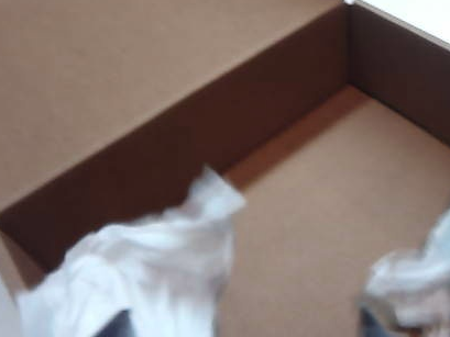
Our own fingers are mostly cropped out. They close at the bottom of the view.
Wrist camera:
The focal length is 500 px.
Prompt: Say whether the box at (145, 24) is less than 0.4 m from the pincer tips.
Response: Yep.

